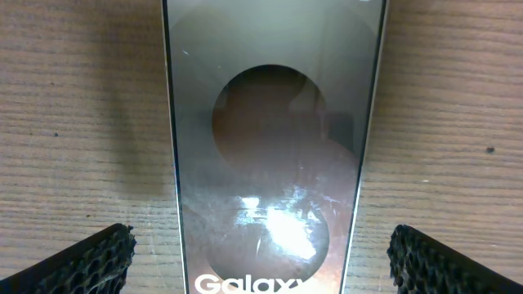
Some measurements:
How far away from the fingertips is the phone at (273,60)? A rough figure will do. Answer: around 0.07 meters
